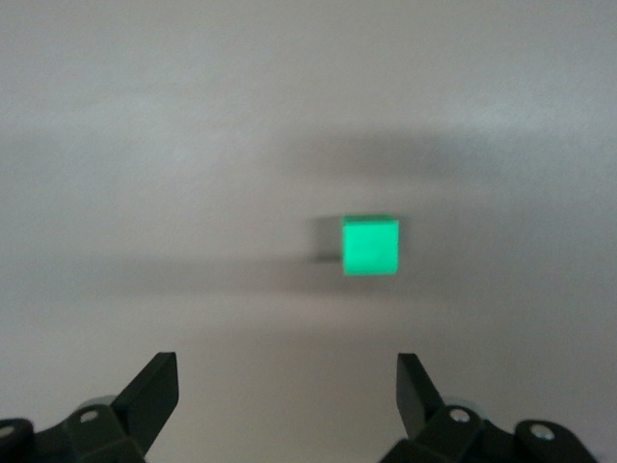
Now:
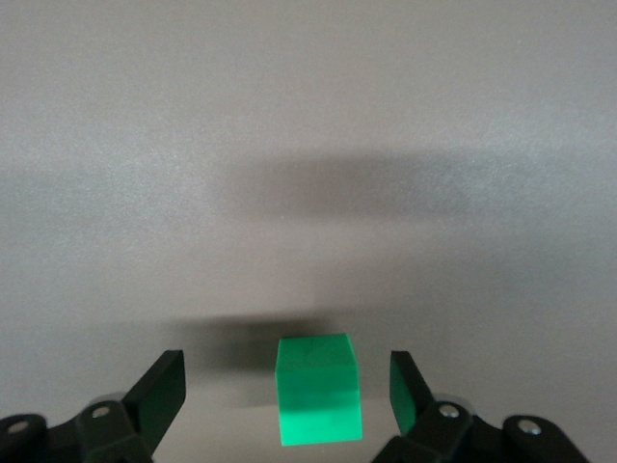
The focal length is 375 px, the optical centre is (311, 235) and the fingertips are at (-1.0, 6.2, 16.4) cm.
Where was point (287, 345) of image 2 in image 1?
[347, 218]
